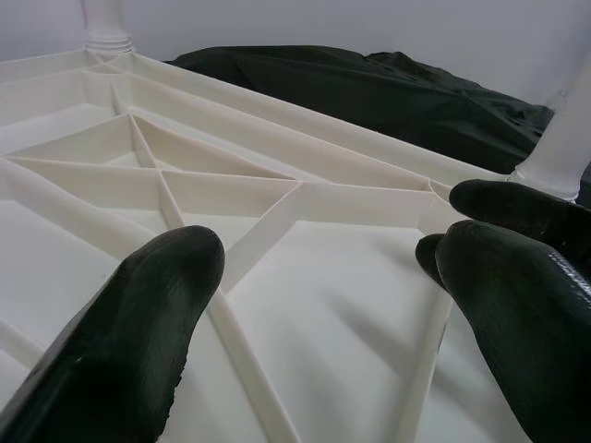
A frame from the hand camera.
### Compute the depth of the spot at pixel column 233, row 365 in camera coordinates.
roughly 150 millimeters

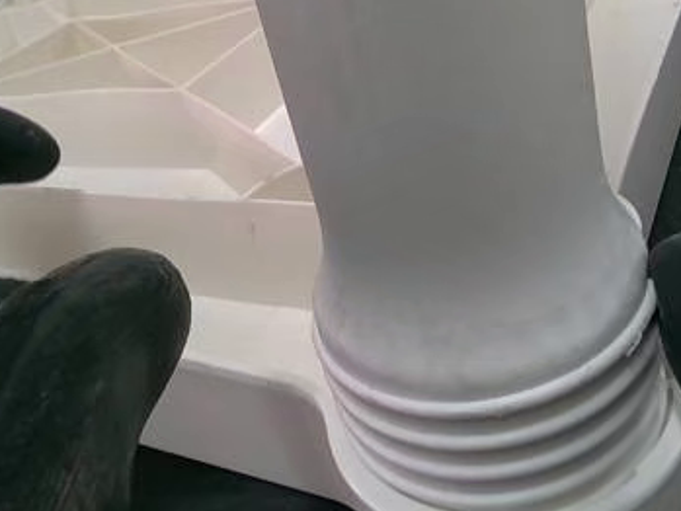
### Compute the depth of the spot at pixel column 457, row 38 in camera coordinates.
roughly 75 millimeters

